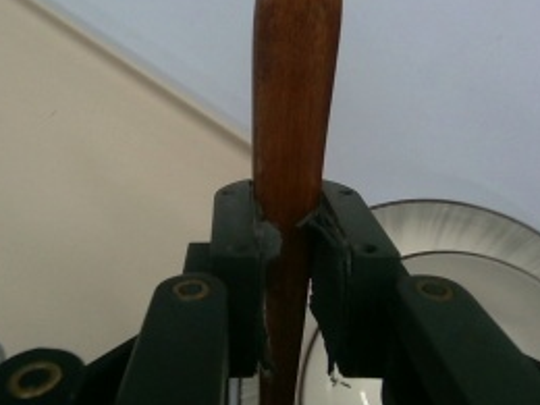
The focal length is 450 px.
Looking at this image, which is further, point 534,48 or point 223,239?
point 534,48

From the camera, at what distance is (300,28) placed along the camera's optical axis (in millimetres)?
79

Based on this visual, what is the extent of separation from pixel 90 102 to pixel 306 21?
0.23 meters

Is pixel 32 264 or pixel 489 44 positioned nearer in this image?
pixel 32 264

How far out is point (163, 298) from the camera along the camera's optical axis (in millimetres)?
70

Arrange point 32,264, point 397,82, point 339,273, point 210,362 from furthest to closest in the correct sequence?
1. point 397,82
2. point 32,264
3. point 339,273
4. point 210,362

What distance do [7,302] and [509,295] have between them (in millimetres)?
253

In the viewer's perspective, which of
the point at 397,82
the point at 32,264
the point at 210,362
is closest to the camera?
the point at 210,362

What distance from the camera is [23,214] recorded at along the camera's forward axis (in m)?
0.26

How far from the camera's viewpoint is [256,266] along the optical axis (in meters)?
0.08

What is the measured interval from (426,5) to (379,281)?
0.26 meters

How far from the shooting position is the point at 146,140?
0.27 metres

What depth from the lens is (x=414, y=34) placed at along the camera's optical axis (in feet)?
0.92

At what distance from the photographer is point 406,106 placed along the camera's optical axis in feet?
0.89

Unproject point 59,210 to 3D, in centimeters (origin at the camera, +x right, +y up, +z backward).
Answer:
(-12.4, -0.5, -25.8)

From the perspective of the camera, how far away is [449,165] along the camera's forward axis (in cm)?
26.3

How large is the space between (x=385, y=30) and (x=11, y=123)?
24.0cm

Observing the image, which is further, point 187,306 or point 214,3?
point 214,3

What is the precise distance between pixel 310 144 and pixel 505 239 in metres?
0.17

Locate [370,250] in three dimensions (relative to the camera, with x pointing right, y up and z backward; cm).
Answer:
(1.7, -0.8, -8.0)

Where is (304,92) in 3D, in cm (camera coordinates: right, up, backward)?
(0.6, 2.1, -8.4)

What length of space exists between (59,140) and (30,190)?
0.113ft

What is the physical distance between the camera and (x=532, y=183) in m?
0.26
